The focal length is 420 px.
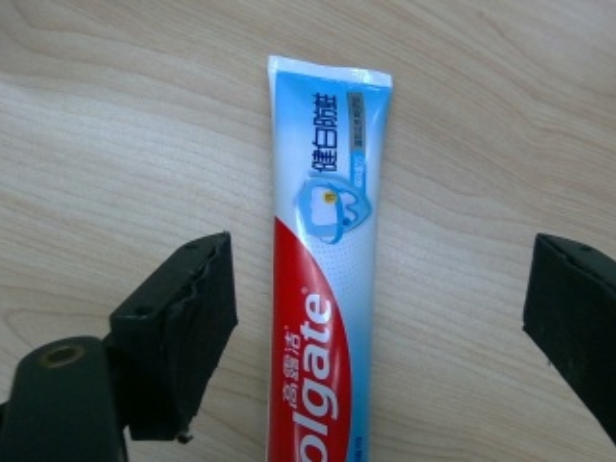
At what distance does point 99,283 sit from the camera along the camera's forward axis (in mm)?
180

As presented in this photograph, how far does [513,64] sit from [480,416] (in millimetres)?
175

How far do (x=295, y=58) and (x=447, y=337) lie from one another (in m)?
0.149

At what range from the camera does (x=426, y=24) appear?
21.0 centimetres

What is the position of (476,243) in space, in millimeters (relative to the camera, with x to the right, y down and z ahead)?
(80, 6, 192)

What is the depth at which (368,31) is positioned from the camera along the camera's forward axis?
0.208 metres

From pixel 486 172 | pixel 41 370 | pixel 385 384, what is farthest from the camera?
pixel 486 172

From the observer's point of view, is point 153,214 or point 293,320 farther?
point 153,214

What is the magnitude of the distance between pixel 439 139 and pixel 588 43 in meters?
0.106

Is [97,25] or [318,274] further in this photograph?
[97,25]

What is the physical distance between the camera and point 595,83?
0.211 m

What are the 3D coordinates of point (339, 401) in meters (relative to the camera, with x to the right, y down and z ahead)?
(0.011, 0.060, 0.146)

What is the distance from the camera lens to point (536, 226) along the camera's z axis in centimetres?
19.6

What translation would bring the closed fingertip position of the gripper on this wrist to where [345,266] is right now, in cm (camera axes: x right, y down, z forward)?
(-0.4, 0.7, 4.8)

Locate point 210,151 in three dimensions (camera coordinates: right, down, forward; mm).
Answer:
(-43, -36, 192)

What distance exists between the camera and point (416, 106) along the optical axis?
20.2 cm

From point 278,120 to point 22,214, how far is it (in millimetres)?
113

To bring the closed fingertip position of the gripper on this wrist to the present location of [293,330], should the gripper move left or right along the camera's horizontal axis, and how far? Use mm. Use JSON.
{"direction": "left", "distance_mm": 23}

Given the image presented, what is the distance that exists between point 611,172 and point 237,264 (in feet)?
0.633

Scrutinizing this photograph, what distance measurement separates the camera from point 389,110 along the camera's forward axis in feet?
0.660

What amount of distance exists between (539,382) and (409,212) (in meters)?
0.098

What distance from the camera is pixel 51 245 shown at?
18.1 cm

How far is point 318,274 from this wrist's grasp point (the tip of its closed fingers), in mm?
49

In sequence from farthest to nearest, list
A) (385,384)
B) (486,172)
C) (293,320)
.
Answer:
(486,172)
(385,384)
(293,320)

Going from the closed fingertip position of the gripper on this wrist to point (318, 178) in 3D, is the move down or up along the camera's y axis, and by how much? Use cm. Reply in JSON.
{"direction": "up", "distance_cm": 2.8}

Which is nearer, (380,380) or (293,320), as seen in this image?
(293,320)

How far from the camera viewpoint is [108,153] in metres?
0.190
